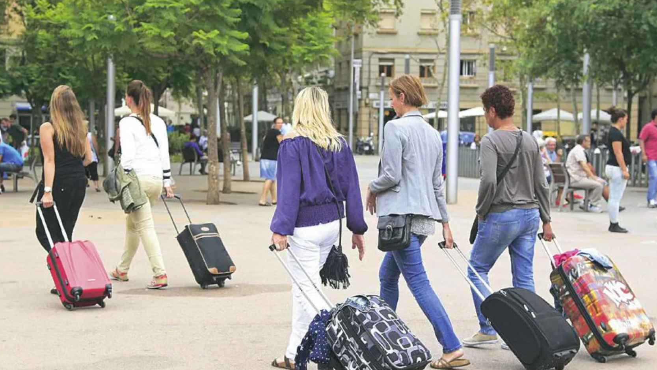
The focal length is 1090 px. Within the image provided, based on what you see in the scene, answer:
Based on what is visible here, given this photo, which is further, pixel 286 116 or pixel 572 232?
pixel 286 116

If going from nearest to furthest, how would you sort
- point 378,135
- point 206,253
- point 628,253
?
point 206,253 → point 628,253 → point 378,135

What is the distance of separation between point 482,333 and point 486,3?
4136 centimetres

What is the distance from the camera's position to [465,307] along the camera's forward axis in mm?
8969

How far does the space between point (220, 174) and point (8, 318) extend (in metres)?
25.1

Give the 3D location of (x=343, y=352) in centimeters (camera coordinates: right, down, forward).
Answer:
(8, 87, 568)

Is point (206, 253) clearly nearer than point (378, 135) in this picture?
Yes

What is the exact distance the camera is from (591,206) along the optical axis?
1996 centimetres

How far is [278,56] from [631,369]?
48.9 ft

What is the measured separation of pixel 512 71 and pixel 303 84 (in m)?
18.8

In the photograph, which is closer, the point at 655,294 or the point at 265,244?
the point at 655,294

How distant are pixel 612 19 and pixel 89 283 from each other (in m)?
18.4

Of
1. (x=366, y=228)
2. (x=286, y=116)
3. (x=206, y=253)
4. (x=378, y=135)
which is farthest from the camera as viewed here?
(x=378, y=135)

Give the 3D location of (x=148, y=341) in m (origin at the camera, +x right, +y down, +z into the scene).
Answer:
(-1.23, 1.07, 7.47)

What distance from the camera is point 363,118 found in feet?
235

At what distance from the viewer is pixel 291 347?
6.57 metres

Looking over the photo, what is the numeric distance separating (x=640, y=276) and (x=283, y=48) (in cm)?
1109

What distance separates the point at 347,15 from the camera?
21.8 metres

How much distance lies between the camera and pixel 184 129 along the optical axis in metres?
59.2

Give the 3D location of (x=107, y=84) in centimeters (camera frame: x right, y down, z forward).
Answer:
(-544, -248, 2689)

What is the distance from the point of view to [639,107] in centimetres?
6429

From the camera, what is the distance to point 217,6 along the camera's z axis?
60.2ft

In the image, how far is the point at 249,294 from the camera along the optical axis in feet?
31.6
